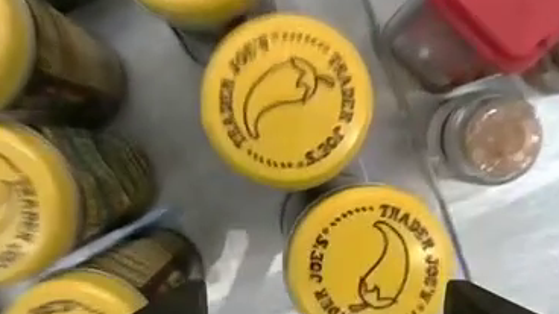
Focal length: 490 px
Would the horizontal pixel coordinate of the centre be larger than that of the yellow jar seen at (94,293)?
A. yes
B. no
A. yes
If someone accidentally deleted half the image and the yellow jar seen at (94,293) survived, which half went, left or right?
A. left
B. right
B. right
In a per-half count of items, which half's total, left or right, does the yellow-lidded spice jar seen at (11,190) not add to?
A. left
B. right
B. right
